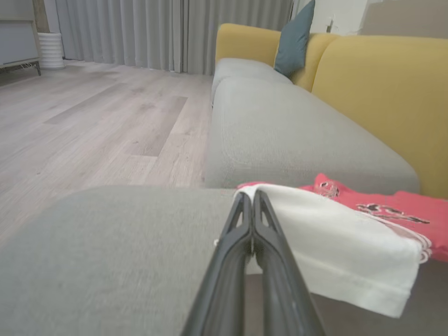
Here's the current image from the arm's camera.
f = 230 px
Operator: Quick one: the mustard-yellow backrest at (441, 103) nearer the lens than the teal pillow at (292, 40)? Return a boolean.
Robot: True
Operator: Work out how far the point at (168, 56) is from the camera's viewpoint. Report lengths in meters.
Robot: 3.345
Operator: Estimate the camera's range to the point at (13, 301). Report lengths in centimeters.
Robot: 19.9
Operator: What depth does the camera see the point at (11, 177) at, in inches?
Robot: 37.6
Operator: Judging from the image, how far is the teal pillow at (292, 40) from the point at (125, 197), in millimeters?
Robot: 1733
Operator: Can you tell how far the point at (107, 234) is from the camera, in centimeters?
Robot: 26.9
